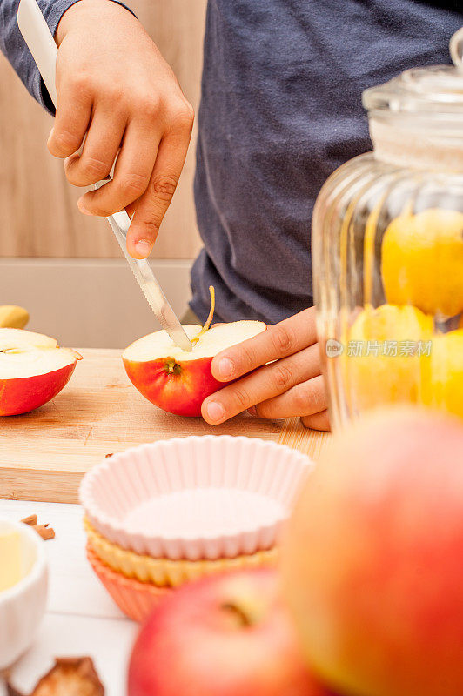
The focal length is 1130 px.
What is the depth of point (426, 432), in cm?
31.0
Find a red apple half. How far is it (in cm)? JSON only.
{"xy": [181, 366], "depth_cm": 64.3}
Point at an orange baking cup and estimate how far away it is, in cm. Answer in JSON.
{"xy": [165, 565], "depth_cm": 39.3}
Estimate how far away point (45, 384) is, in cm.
65.4
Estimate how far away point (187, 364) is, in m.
0.640
